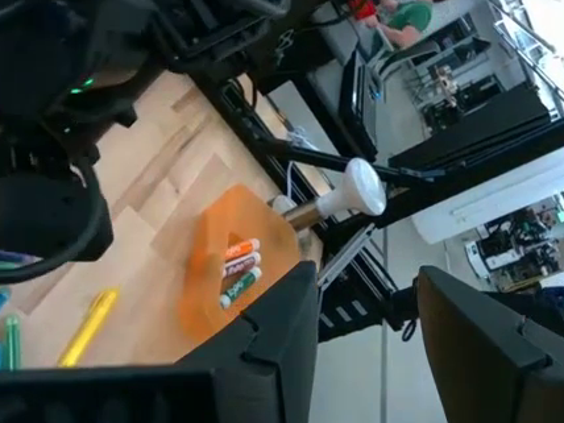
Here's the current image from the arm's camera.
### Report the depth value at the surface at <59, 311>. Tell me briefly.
Roughly 361 mm.

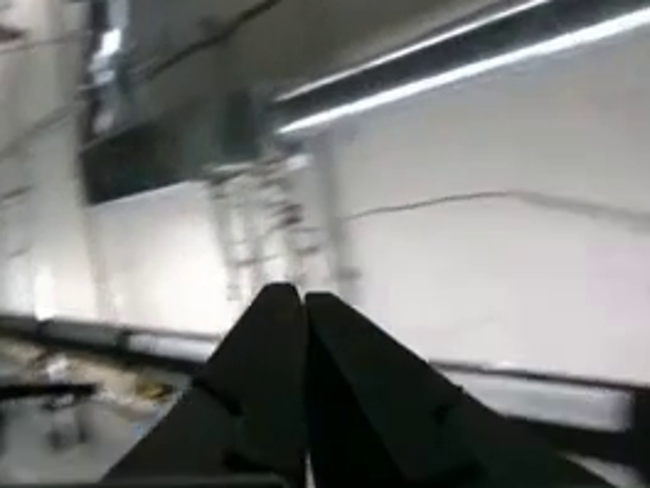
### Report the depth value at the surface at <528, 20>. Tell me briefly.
Roughly 1935 mm.

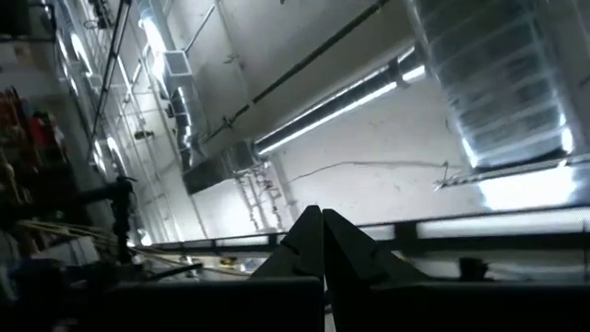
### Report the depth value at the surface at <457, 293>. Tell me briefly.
Roughly 36 mm.

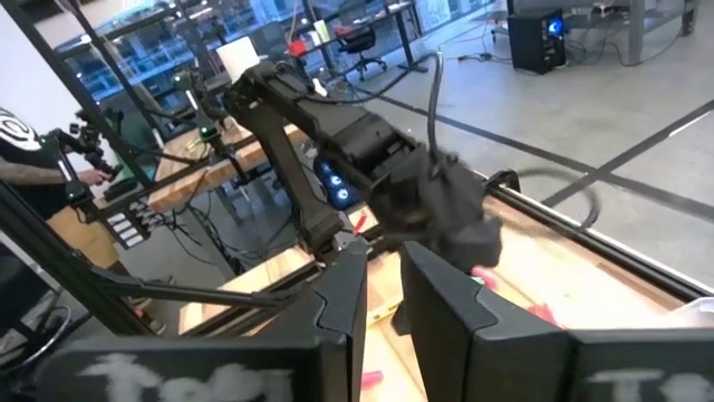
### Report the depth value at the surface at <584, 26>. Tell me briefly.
Roughly 3185 mm.

